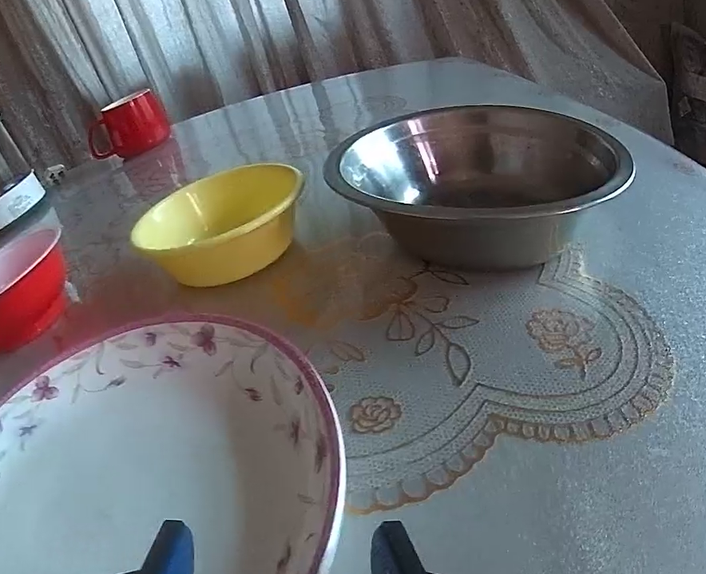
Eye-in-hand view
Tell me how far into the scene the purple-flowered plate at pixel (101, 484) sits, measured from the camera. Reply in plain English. Relative to the camera, the purple-flowered plate at pixel (101, 484) sits at a depth of 0.176 meters.
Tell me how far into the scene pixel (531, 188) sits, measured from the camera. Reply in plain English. Relative to the camera, pixel (531, 188) sits at a depth of 0.292 meters.
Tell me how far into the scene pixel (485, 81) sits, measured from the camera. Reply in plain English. Relative to the camera, pixel (485, 81) sits at a depth of 0.608 meters.
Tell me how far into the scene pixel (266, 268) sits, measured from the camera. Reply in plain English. Relative to the camera, pixel (266, 268) sits at a depth of 0.302 meters.
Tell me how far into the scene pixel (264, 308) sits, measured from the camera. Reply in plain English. Relative to the camera, pixel (264, 308) sits at a depth of 0.267 meters.
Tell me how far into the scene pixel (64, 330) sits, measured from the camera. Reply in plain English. Relative to the camera, pixel (64, 330) sits at a depth of 0.302 meters.
